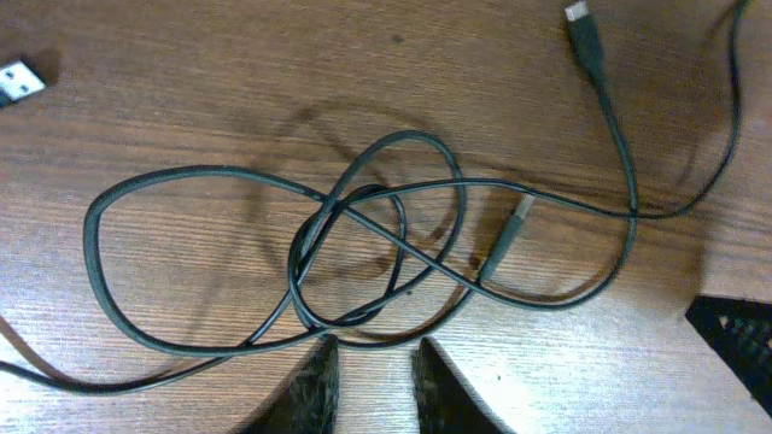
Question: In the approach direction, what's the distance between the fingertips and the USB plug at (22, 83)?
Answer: About 8.8 cm.

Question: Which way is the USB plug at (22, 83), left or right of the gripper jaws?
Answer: Left.

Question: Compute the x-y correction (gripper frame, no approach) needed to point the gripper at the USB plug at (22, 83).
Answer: Left 14.2 cm, then up 5.2 cm.

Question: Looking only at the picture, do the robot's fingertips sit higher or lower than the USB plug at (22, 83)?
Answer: Lower.

